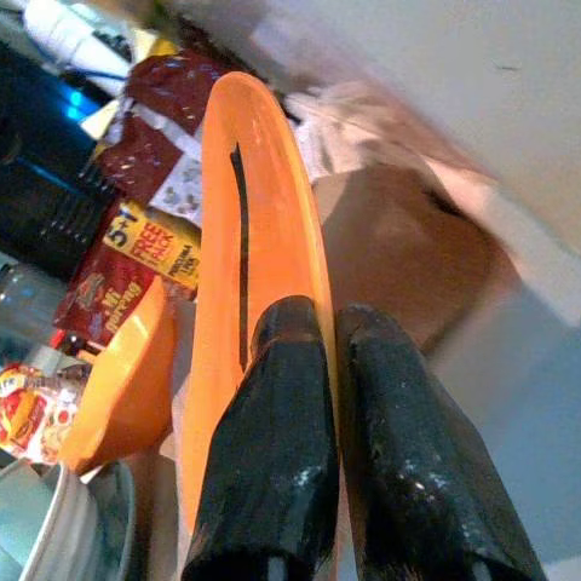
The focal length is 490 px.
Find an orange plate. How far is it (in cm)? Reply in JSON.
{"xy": [124, 414], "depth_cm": 35.9}
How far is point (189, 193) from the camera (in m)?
0.494
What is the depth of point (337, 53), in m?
0.141
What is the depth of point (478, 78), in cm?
14.1
